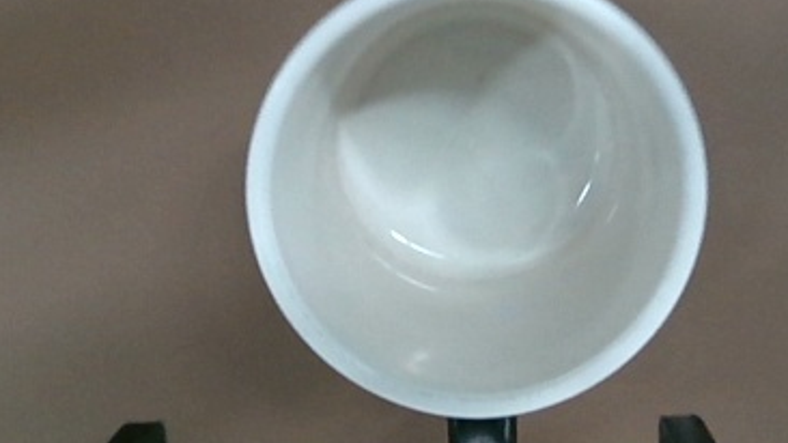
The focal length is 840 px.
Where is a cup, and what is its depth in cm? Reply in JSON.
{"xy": [476, 181], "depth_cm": 24.0}
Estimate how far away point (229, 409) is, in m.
0.266
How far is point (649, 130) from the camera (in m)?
0.214
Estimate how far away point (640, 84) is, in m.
0.213
